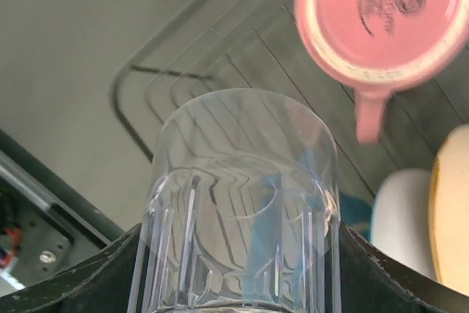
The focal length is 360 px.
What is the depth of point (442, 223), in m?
0.19
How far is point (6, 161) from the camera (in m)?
0.41
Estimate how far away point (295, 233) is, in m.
0.11
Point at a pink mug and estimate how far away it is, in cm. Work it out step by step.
Location: (382, 21)
Endpoints: (307, 50), (459, 50)
Span in pixels = 459 - 307 = 152 px
Physical span ~ 7.2 cm
Depth = focal length * physical span / span in pixels = 360 * 7.2 / 152 = 17.1 cm
